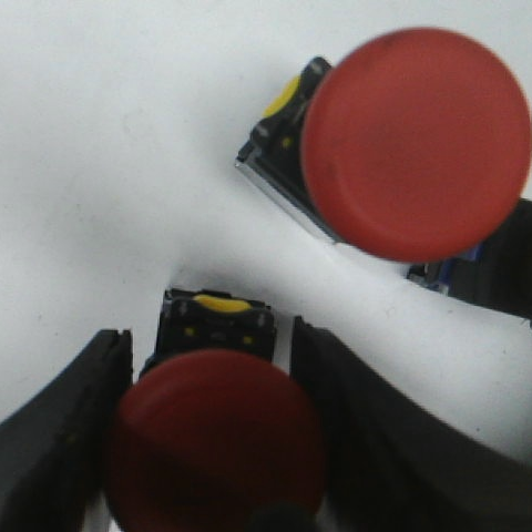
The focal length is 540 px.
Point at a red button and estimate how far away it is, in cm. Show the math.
Pixel: (419, 132)
Opposite edges: (417, 29), (417, 261)
Size in pixels = 261 - 29 = 232 px
True size ≈ 3.8 cm
Distance = focal length · true size / size in pixels = 540 · 3.8 / 232 = 8.8 cm
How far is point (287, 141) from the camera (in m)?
0.122
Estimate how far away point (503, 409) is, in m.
0.178
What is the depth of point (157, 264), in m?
0.164
